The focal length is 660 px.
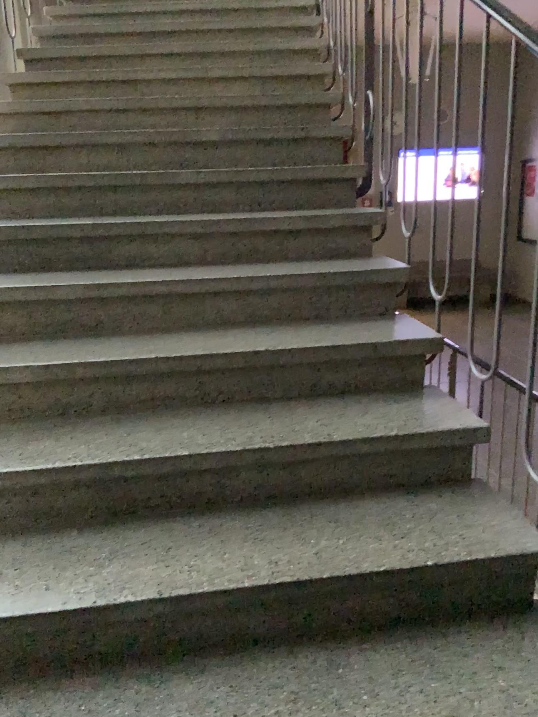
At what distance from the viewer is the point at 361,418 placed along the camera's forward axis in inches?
66.8

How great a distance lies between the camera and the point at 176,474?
5.08 ft

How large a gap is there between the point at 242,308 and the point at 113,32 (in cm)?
247

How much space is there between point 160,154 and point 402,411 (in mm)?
1630

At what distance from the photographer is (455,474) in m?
1.65

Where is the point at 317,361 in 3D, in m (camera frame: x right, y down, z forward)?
(0.13, 0.01, 1.85)

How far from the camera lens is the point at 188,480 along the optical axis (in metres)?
1.56

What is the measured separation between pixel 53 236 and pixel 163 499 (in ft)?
3.76

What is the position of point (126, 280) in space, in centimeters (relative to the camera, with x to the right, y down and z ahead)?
(-45, -25, 211)

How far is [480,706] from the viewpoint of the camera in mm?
1161

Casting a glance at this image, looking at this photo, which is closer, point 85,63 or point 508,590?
point 508,590

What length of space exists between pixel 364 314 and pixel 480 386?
5.16ft

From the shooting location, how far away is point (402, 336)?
1.93m

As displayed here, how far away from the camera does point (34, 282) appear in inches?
82.8

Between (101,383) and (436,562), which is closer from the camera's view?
(436,562)

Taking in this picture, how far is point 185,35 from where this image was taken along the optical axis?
361 centimetres

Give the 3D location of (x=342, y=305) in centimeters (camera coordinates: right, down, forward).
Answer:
(23, -17, 210)

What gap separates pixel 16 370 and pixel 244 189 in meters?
1.27

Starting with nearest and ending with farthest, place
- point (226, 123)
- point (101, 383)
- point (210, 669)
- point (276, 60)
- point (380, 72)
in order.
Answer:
point (210, 669) < point (101, 383) < point (380, 72) < point (226, 123) < point (276, 60)

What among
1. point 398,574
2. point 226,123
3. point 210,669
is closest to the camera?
point 210,669

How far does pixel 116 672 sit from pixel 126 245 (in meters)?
1.42

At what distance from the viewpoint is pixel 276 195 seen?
265 centimetres

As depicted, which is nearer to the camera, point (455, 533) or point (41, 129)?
point (455, 533)
